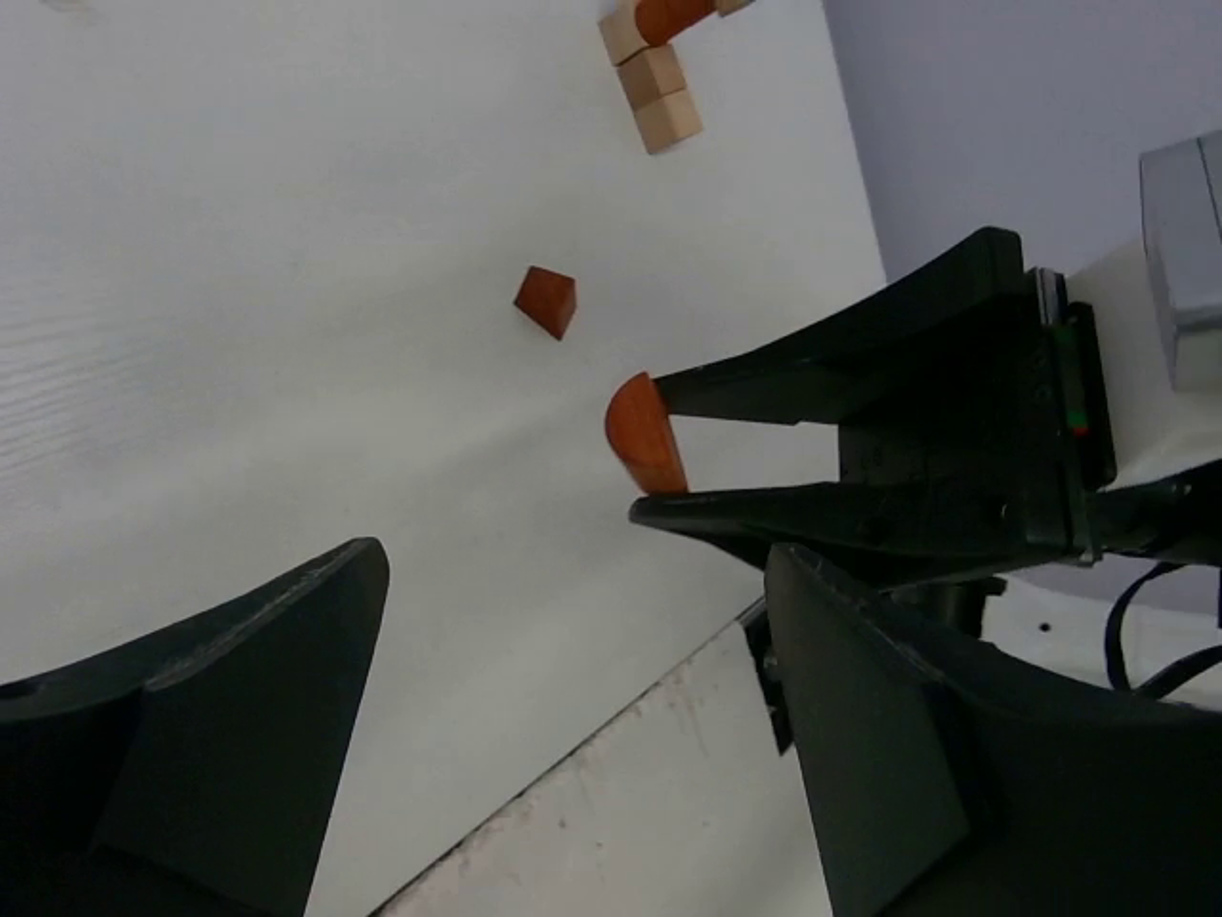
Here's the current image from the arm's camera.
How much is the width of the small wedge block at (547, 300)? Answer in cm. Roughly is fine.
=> 3 cm
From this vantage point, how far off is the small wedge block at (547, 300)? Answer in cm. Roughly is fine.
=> 44 cm
